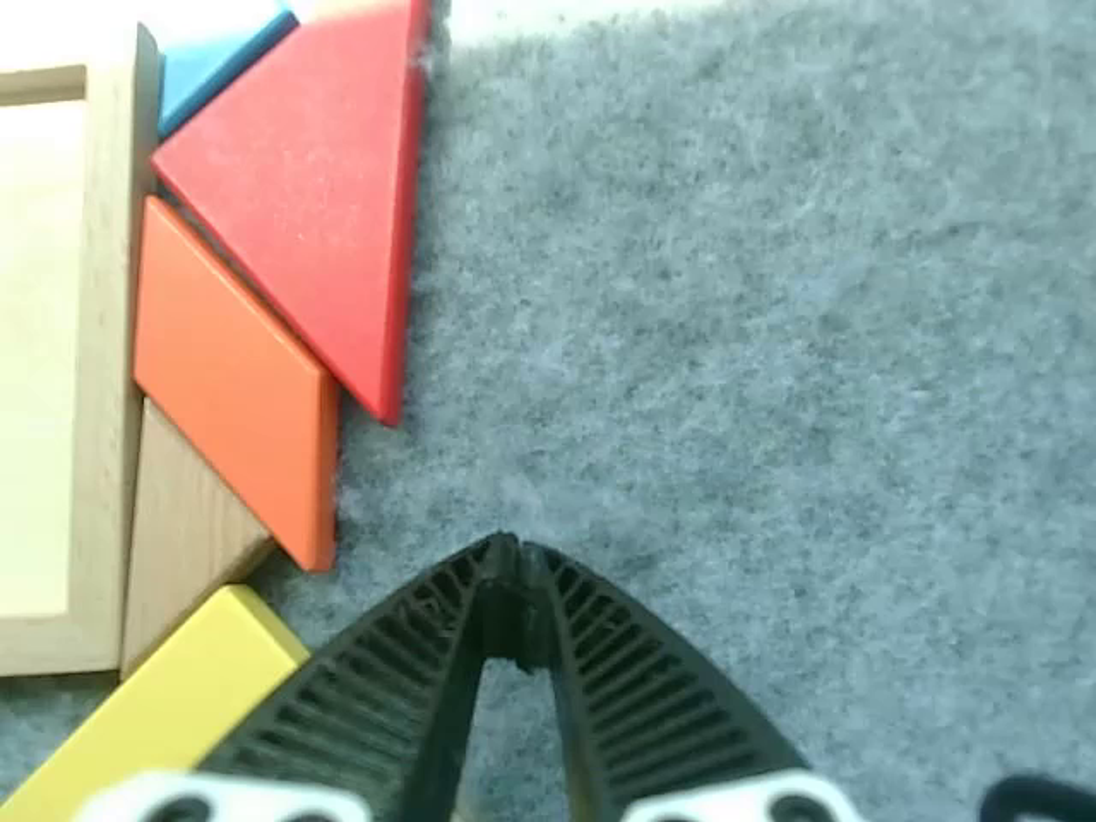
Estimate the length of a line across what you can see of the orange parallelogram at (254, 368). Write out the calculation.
True size ≈ 2.5 cm
Edge pixels: (183, 432), (293, 334)
Size in the image = √((293 - 183)² + (432 - 334)²) = 147 px
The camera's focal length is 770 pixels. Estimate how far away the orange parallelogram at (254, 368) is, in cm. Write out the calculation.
Depth = focal length · true size / size in the image = 770 · 2.5 / 147 = 13.1 cm
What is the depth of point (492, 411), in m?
0.141
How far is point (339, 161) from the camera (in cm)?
14.2
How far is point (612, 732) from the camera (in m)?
0.085
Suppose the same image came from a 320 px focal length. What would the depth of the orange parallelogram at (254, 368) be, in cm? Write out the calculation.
Depth = focal length · true size / size in the image = 320 · 2.5 / 147 = 5.4 cm
